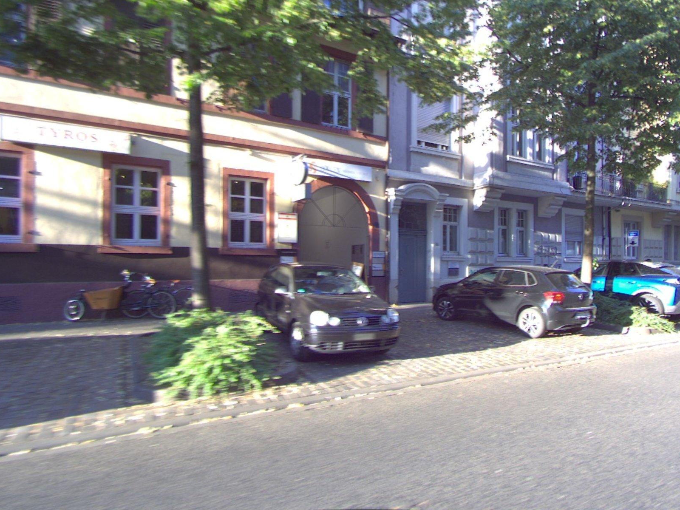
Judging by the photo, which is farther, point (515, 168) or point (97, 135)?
point (515, 168)

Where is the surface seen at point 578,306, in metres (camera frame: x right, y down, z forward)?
(4.98, 1.04, 8.41)

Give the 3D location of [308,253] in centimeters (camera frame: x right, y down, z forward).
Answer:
(-139, -7, 1894)

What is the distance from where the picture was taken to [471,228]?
1551 centimetres

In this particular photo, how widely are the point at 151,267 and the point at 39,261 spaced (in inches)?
87.3

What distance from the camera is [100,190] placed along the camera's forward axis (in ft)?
33.7

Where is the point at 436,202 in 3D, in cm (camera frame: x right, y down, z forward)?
(340, -176, 1448)

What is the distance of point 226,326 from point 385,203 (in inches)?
346

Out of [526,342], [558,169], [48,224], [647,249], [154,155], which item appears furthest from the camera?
[647,249]

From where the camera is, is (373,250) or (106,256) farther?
(373,250)

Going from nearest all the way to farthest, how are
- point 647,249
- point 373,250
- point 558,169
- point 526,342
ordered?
1. point 526,342
2. point 373,250
3. point 558,169
4. point 647,249

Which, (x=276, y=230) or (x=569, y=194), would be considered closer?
(x=276, y=230)

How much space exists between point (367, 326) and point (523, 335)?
4.05 m

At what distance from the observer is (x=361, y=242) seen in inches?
576

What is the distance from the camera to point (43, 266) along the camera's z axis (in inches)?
386

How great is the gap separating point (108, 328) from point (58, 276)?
92.7 inches

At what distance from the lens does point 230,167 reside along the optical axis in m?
11.6

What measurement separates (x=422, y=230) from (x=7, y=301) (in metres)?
11.6

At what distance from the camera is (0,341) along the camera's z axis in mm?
7486

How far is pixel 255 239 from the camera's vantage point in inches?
518

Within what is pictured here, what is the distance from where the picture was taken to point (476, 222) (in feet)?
51.8

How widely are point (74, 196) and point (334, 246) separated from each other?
8796mm

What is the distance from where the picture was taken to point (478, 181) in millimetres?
14971
